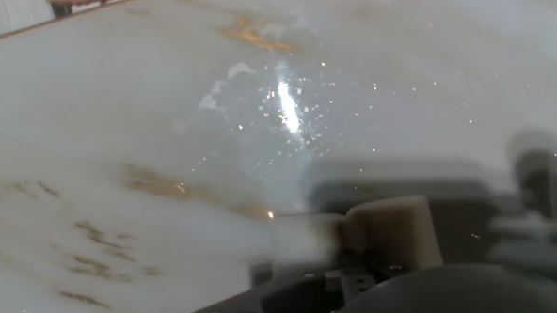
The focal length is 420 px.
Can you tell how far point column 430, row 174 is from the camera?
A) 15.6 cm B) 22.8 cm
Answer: B
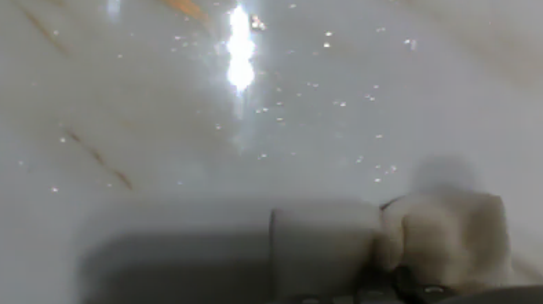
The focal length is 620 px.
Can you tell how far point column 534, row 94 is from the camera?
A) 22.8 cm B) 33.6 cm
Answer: A
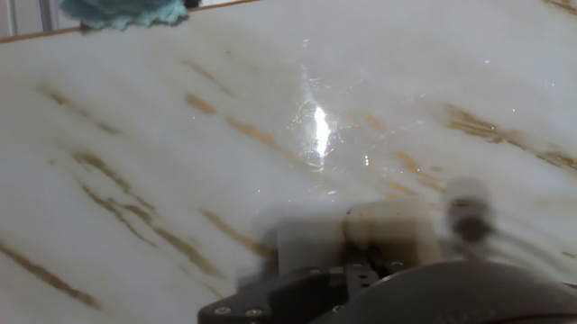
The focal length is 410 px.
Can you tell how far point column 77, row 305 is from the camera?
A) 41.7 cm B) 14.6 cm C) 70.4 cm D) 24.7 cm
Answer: D
